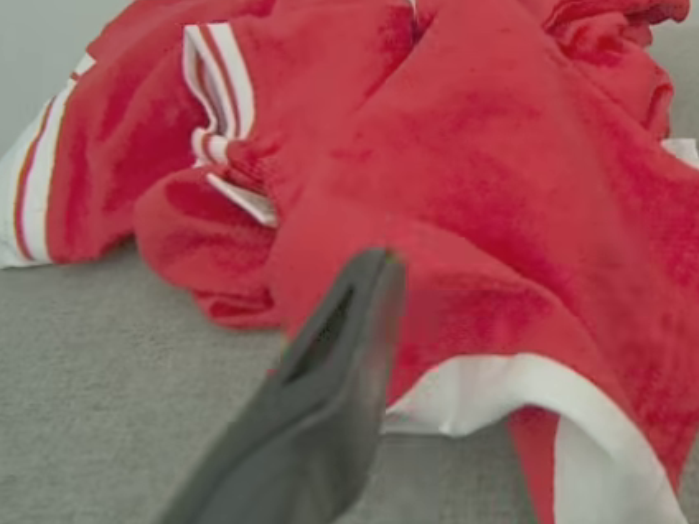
What's the depth to the garment at pixel <478, 157>?
9.0 inches
Is the spot at pixel <168, 51> in excess of 30 inches from the lens? Yes or no?
no
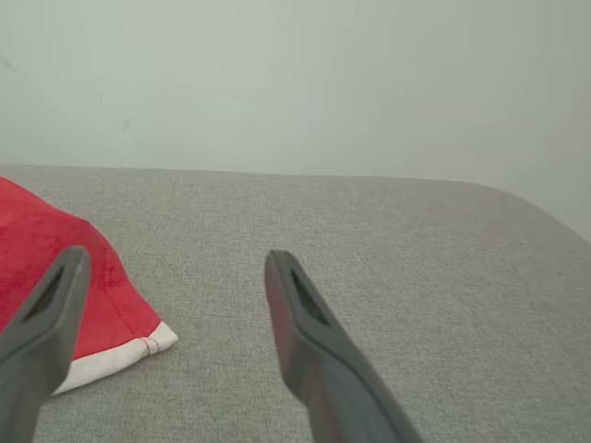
What's the depth to the spot at pixel <208, 156>?
25.3 inches
Is the spot at pixel <349, 116> in excess of 60 inches from the lens? Yes or no?
no
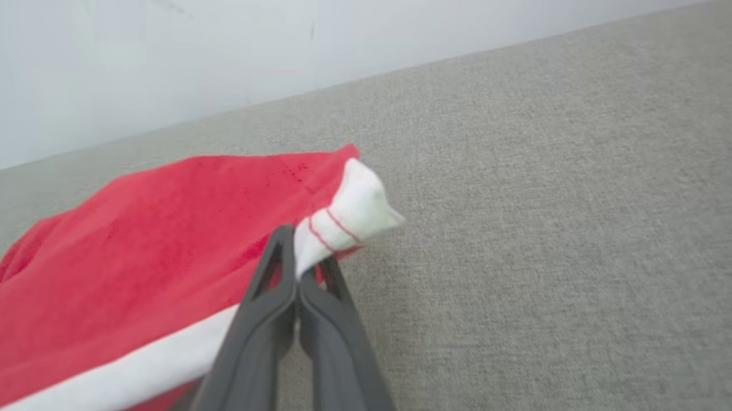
What's the depth to the spot at pixel <503, 311>?
6.3 inches
Is the spot at pixel <569, 271> in excess of 3 inches from the lens? Yes or no?
yes
